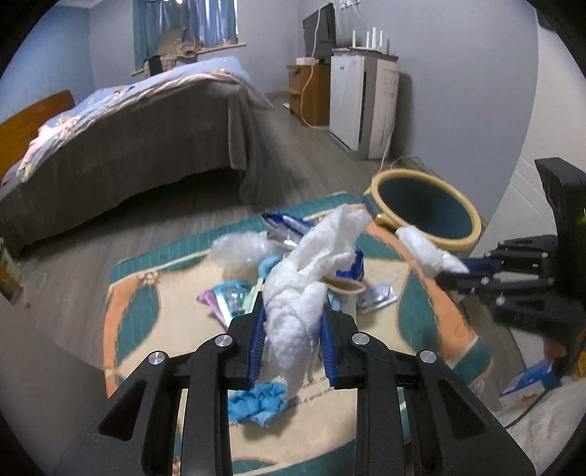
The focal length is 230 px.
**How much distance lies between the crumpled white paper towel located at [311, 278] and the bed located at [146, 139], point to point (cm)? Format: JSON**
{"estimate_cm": 82.9}

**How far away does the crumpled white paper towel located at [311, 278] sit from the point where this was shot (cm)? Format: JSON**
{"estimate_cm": 12.1}

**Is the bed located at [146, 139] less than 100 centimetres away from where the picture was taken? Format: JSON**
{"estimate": true}

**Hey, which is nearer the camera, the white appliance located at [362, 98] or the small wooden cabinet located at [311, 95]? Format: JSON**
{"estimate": "white appliance"}

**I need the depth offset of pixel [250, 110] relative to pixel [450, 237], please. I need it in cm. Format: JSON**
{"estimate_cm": 23.2}

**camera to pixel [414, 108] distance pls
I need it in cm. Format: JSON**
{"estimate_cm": 85.5}

